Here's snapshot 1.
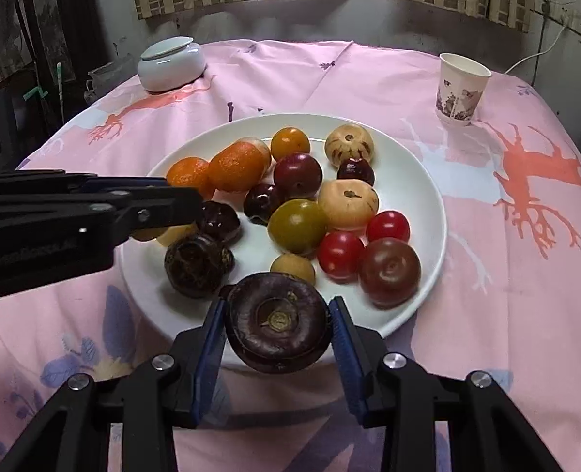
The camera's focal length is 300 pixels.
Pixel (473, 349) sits 161 millimetres from the camera.
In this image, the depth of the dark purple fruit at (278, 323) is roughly 107 millimetres.
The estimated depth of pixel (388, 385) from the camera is 70 millimetres.
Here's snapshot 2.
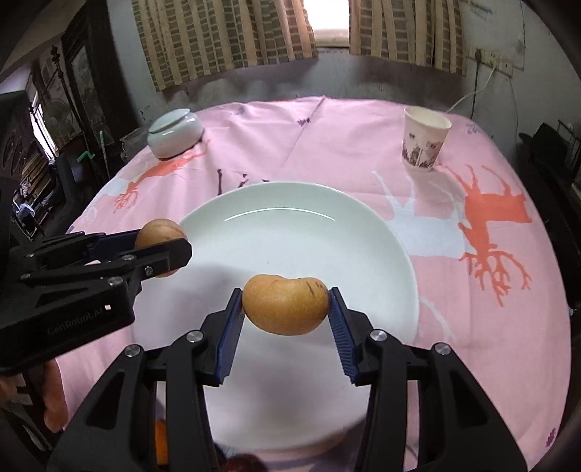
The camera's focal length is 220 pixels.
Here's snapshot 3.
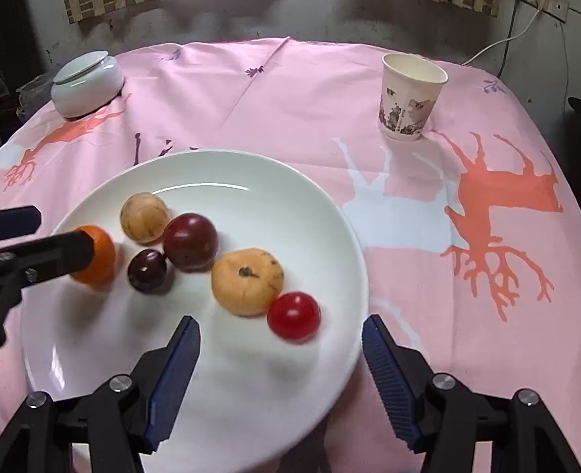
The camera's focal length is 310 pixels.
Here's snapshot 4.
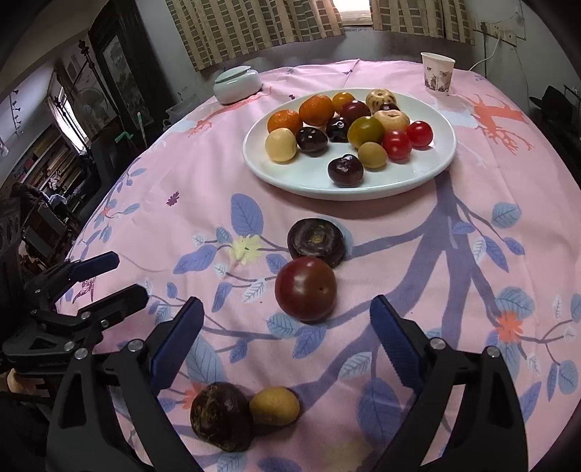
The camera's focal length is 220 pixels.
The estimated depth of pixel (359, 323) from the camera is 133 millimetres.
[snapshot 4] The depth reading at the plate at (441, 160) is 162 millimetres.
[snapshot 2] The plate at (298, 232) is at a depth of 233 millimetres.
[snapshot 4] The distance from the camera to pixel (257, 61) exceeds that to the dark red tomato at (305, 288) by 866 millimetres.
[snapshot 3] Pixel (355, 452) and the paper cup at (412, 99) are 305 millimetres apart.
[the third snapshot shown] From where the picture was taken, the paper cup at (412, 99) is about 275 millimetres away.
